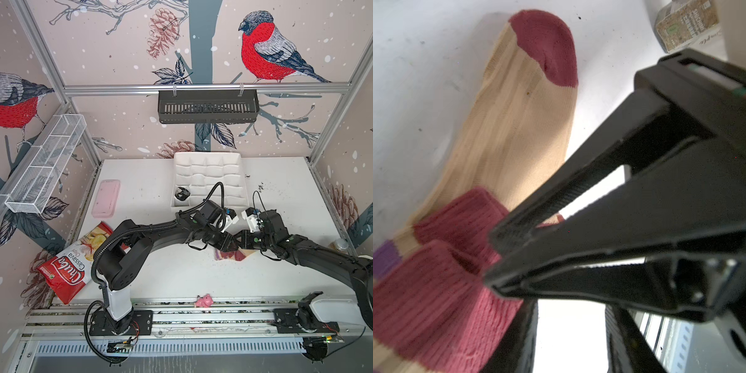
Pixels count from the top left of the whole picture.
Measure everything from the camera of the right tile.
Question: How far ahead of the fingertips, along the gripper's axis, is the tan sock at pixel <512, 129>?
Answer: 9.5 cm.

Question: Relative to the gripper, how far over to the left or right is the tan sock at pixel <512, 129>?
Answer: 4.1 cm left.

